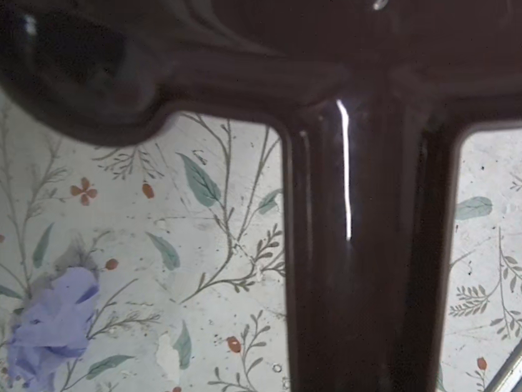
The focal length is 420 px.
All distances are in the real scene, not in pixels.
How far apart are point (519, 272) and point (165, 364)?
0.227 metres

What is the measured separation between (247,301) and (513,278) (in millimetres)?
161

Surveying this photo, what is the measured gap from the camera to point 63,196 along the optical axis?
10.69 inches

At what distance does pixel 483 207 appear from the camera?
0.219 metres

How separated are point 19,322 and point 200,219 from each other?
13.2cm

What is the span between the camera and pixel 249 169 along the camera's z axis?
0.244 m

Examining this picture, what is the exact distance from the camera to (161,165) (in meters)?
0.255

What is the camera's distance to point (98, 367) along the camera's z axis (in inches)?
11.66

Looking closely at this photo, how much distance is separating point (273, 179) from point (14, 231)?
0.506 ft

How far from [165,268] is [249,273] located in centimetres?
5.0

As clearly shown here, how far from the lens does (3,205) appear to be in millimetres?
281

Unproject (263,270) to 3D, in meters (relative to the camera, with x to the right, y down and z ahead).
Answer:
(0.003, 0.042, 0.257)

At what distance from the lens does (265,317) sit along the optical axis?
10.38 inches

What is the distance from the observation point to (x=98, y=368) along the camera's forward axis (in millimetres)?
296

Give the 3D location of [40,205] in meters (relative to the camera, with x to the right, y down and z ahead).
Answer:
(-0.120, 0.005, 0.276)

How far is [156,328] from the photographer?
281 millimetres

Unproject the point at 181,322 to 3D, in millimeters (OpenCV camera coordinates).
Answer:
(-46, 73, 276)
